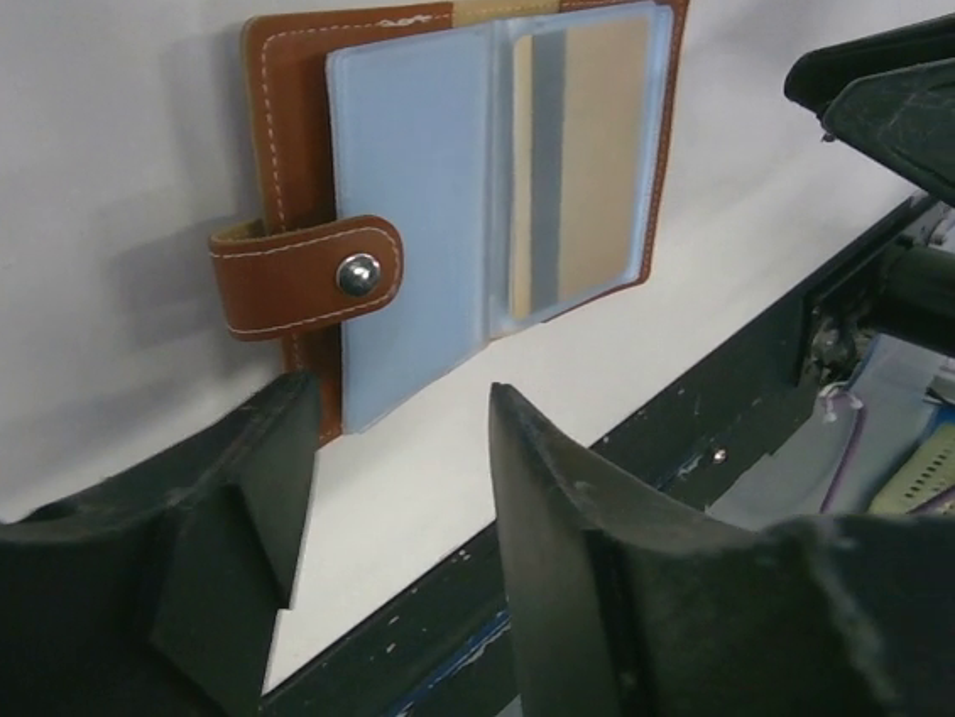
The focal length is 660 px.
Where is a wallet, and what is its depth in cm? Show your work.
Position in the image: (460, 154)
Opposite edges: (440, 3), (465, 359)
Size in the image = sqrt((465 - 440)^2 + (359 - 3)^2) = 357 px
Physical size: about 9.8 cm
Depth = focal length * physical size / size in the image = 660 * 9.8 / 357 = 18.1 cm
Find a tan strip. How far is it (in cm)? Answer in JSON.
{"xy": [604, 53], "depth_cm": 19.4}
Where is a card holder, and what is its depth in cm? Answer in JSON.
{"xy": [499, 137], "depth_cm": 18.1}
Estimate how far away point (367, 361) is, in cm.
16.9
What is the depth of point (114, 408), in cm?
15.0
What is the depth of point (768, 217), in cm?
31.5
